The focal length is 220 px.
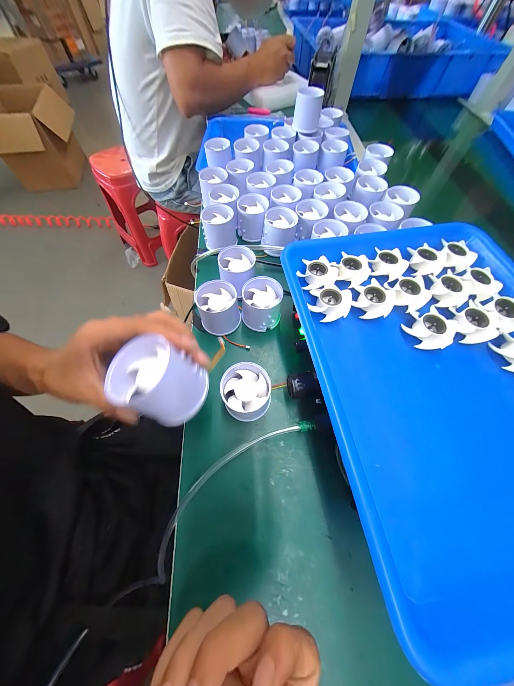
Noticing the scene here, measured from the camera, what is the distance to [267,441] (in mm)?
242

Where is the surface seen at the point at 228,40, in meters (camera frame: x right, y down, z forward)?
(-0.091, -0.971, 0.698)

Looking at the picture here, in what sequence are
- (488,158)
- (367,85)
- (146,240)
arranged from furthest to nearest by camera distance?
(146,240) → (488,158) → (367,85)

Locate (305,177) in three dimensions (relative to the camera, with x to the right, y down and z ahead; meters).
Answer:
(0.089, -0.304, 0.400)

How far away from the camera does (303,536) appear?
20.6cm

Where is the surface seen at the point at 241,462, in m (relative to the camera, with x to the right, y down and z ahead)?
(-0.017, 0.129, 0.235)

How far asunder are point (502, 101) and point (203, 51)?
829mm

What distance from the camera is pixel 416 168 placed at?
110.8cm

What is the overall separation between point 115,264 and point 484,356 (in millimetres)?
2107

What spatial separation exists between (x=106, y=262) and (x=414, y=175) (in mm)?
2092

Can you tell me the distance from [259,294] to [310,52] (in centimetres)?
99.7

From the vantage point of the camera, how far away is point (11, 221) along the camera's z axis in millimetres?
1434

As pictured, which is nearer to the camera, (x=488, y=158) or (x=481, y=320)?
(x=481, y=320)

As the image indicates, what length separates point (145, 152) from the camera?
27.88 inches

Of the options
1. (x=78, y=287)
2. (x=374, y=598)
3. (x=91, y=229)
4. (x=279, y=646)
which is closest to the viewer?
(x=279, y=646)

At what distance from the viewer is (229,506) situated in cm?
21.7

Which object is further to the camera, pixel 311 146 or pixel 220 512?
pixel 311 146

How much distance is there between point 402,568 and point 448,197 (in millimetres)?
1225

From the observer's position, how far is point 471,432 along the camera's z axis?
19.0cm

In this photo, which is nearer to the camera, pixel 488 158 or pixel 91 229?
pixel 488 158

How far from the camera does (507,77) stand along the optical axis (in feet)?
1.916

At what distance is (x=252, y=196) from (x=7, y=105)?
8.444 ft

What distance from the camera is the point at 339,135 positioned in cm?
45.0
